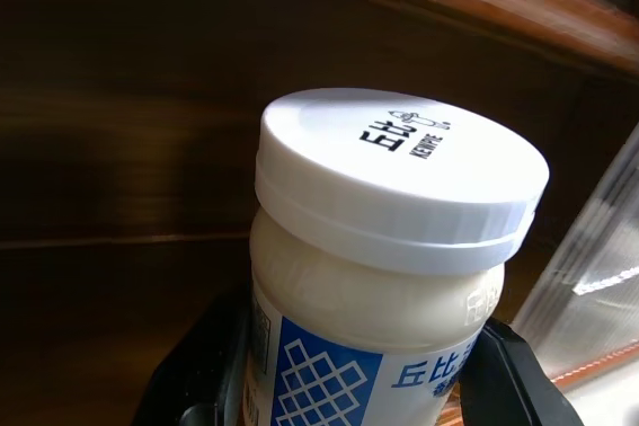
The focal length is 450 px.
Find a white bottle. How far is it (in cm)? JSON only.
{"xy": [399, 200], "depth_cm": 5.8}
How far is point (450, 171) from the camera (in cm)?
6.5
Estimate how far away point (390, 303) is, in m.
0.07
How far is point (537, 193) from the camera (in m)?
0.07
